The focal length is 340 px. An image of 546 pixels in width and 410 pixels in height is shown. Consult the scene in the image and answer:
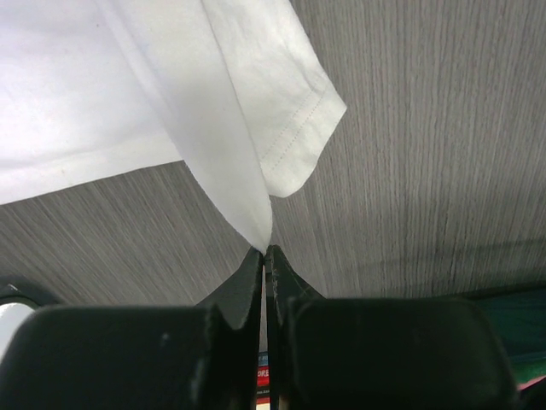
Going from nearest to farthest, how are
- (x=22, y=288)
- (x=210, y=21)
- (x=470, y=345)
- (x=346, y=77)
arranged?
(x=470, y=345), (x=210, y=21), (x=346, y=77), (x=22, y=288)

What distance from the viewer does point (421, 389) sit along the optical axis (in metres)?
0.029

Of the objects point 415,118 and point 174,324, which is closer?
point 174,324

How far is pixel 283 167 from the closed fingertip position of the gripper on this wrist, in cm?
6.9

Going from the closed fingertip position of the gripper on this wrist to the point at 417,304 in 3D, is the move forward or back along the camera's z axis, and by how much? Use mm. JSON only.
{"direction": "back", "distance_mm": 115}

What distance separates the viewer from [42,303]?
316 millimetres

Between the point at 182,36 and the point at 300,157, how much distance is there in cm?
9.2

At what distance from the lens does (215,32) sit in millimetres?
170

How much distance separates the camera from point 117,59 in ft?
0.590

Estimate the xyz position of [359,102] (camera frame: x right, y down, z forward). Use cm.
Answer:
(5.1, -6.1, 19.7)

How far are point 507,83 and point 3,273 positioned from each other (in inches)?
15.90

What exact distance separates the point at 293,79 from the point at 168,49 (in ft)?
0.222

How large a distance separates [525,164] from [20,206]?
35.7 centimetres

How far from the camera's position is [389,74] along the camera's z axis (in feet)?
0.612

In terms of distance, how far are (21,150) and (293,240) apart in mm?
196

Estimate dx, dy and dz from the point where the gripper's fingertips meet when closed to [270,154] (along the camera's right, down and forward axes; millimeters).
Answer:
(1, -49, 49)

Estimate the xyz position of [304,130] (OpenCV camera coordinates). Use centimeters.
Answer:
(1.9, -4.5, 19.9)

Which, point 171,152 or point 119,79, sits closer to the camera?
point 119,79

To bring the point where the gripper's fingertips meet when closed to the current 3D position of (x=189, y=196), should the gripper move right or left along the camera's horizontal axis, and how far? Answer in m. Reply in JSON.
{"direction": "left", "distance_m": 0.056}

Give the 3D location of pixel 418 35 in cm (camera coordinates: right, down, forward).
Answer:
(7.6, -9.0, 17.4)

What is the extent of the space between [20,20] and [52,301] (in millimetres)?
250

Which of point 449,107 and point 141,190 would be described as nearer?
point 449,107

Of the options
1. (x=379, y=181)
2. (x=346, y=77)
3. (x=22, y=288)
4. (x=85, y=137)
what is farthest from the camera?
(x=22, y=288)

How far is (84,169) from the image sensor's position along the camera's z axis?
0.728 ft

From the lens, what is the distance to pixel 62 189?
23.1cm

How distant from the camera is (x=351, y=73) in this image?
0.611 ft

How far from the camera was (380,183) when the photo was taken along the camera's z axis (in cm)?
23.3
